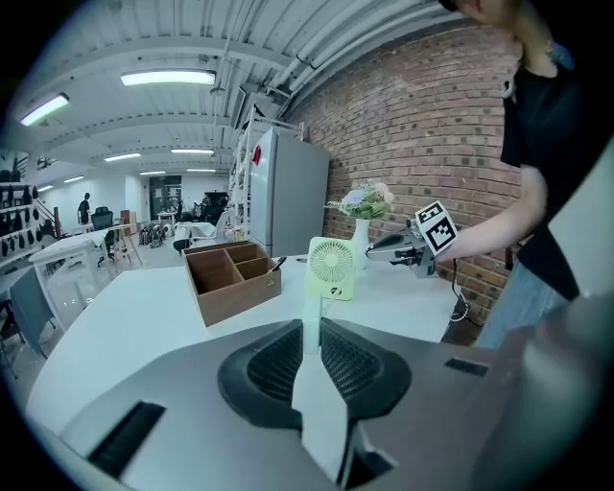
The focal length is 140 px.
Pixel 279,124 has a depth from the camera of 131.3cm.
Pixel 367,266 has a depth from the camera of 61.9cm.
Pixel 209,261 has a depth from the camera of 29.8cm.
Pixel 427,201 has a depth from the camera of 65.1cm.
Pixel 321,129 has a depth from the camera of 126.5cm.
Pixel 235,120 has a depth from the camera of 196.2cm.
